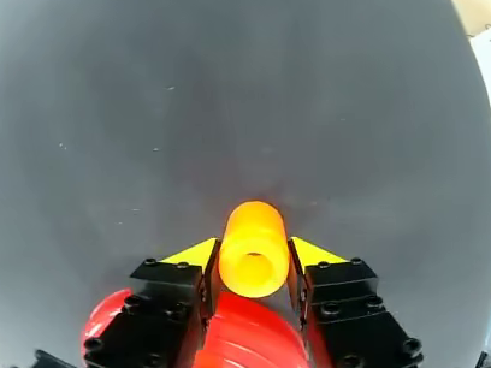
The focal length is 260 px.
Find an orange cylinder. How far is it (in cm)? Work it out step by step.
Location: (253, 230)
Opposite edges: (220, 249), (288, 249)
Size in the image = 288 - 220 = 68 px
Actual size ≈ 2.7 cm
Depth = focal length * actual size / size in the image = 260 * 2.7 / 68 = 10.3 cm
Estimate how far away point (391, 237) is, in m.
0.154
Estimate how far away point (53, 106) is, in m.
0.132
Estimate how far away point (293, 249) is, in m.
0.101
